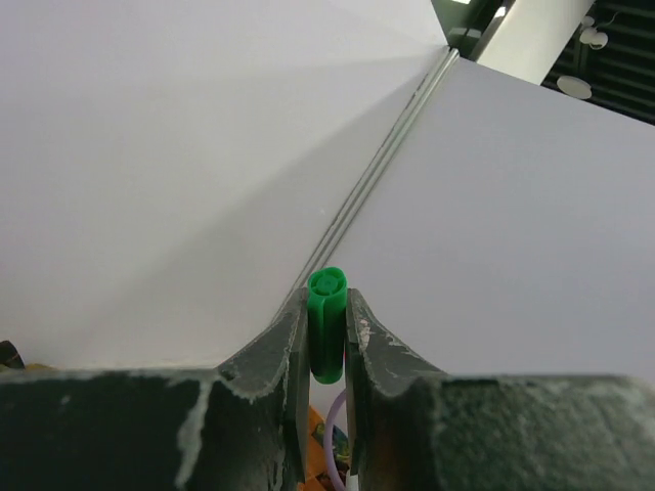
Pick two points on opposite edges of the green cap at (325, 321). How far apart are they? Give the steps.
Actual span ≈ 3.9 cm
Edge pixels: (322, 383), (329, 268)
Span in pixels = √((329 − 322)² + (383 − 268)²) = 115 px
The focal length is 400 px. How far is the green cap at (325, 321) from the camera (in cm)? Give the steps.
Distance from the camera = focal length × actual span / span in pixels = 400 × 3.9 / 115 = 13.6 cm
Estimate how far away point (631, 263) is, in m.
0.71
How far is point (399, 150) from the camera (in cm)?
96.9
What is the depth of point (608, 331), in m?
0.71
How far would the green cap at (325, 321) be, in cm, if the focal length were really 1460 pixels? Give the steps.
Distance from the camera = focal length × actual span / span in pixels = 1460 × 3.9 / 115 = 49.5 cm
